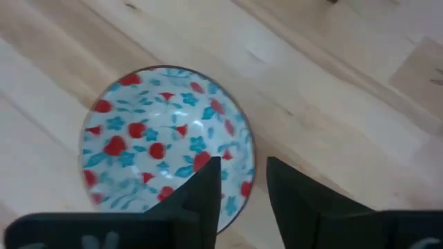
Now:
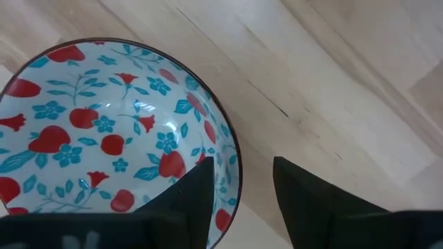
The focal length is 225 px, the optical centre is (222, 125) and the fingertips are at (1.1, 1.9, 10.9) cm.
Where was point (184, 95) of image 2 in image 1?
[209, 103]
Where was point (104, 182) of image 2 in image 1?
[152, 181]
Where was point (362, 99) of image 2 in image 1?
[353, 95]
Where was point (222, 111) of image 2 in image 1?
[240, 111]
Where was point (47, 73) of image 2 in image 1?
[117, 95]
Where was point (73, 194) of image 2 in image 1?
[131, 188]
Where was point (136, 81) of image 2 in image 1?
[173, 98]
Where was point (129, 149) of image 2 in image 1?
[169, 153]
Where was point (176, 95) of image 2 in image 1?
[202, 104]
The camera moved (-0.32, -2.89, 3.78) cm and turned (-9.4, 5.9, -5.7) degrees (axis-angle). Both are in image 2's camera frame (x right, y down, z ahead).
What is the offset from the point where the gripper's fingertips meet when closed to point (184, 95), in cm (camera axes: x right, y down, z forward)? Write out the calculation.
Match in image 1: (209, 103)
Lens distortion: small
Without the rotation = (209, 103) rotated by (9.4, -5.9, 5.7) degrees = (189, 62)
Parallax in y = 62 - 95 = -33 px
Pixels from centre = 62 - 125 = -63 px
Depth = (focal length × move down - pixels from centre × move ahead) / parallax = (225 × (-2.89) - (-63) × 3.78) / (-33) = (-650.25 - (-238.14)) / (-33) = -412.11 / (-33) = 12.5 cm
Right of the camera = (x - centre x) × depth / focal length = (184 - 222) × 12.5 / 225 = -2.1 cm
Down from the camera = (y - centre y) × depth / focal length = (95 - 125) × 12.5 / 225 = -1.7 cm
Offset = (right, down, depth) - fingertips = (-2.1, -1.7, 12.5) - (1.1, 1.9, 10.9) = (-3.2, -3.6, 1.6) cm
If I closed now, would that point be between the fingertips? no
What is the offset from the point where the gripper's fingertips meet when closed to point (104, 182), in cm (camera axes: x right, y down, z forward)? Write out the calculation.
Match in image 1: (152, 181)
Lens distortion: small
Without the rotation = (152, 181) rotated by (9.4, -5.9, 5.7) degrees = (124, 136)
Parallax in y = 136 - 182 = -46 px
Pixels from centre = 136 - 125 = 11 px
Depth = (focal length × move down - pixels from centre × move ahead) / parallax = (225 × (-2.89) - 11 × 3.78) / (-46) = (-650.25 - 41.58) / (-46) = -691.83 / (-46) = 15.0 cm
Right of the camera = (x - centre x) × depth / focal length = (104 - 222) × 15.0 / 225 = -7.9 cm
Down from the camera = (y - centre y) × depth / focal length = (182 - 125) × 15.0 / 225 = 3.8 cm
Offset = (right, down, depth) - fingertips = (-7.9, 3.8, 15.0) - (1.1, 1.9, 10.9) = (-9.0, 1.9, 4.1) cm
If I closed now, would that point be between the fingertips? no
